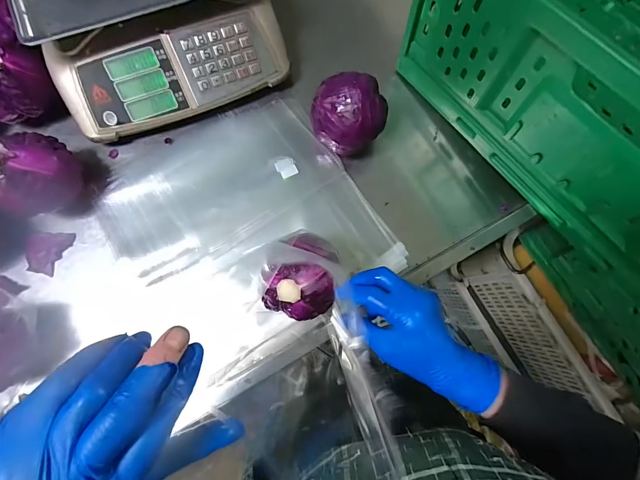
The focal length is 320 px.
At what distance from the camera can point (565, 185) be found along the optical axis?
1.357 ft

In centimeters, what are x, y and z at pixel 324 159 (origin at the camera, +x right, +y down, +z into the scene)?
(0.8, -12.9, 50.4)

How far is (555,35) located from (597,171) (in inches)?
6.37

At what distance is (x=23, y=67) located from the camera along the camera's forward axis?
450 mm

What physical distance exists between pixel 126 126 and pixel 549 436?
2.124ft

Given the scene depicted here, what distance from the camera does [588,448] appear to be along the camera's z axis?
0.27 m

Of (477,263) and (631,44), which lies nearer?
(631,44)

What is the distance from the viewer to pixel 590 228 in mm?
421

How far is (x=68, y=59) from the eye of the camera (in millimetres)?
462

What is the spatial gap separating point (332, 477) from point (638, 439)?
0.821ft

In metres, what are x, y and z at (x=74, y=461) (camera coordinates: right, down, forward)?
(-0.112, 0.101, 0.144)

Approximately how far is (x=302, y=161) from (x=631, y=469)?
479 millimetres

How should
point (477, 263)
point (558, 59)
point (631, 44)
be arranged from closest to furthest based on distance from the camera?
point (558, 59)
point (631, 44)
point (477, 263)

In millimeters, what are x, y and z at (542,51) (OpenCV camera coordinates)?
(249, -210, 353)

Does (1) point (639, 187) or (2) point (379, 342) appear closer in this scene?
(2) point (379, 342)

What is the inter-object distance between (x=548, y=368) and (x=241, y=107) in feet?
3.17

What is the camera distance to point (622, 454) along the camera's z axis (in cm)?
25.5

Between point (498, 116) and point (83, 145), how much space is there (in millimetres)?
659

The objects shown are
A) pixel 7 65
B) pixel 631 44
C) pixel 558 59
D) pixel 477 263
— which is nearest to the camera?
pixel 558 59

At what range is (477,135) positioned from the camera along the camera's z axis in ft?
1.61

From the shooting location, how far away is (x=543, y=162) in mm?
422

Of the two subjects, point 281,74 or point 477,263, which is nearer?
point 281,74

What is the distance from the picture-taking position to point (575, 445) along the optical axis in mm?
274
